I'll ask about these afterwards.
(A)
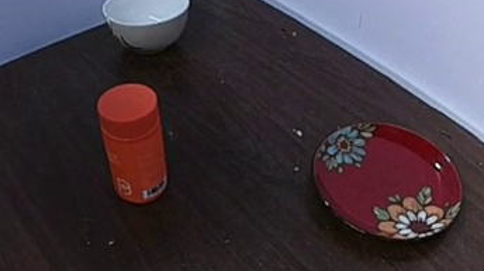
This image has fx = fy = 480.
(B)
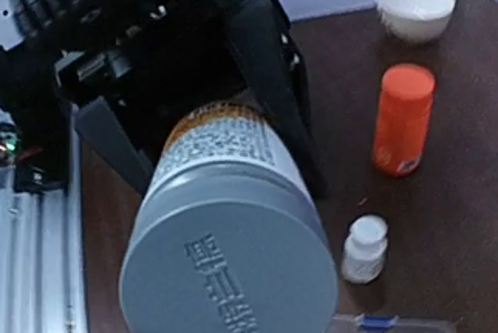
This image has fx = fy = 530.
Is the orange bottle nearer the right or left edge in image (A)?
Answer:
Left.
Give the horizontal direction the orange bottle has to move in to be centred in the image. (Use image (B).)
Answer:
Left.
